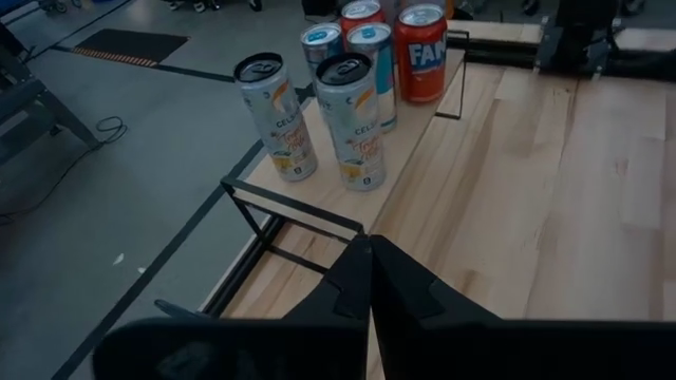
Looking at the picture, what's the actual width of the white canned beverage @ (261, 75)? No need to be exact. Say it as you would aloud. Five centimetres.
Which is closer to the camera if you compare the silver can @ (320, 37) and the white canned beverage @ (261, 75)? The white canned beverage.
Before I go further, how long is the white canned beverage @ (261, 75)? No need to be exact. Say it as you would aloud. Sixteen centimetres.
What depth does the camera see the red can @ (420, 22) at? No need to be exact. Say it as you would aloud. Forty-two centimetres.
what's the real distance the red can @ (420, 22) to the silver can @ (320, 37)
No need to be exact. Say it as you would aloud. Thirteen centimetres.
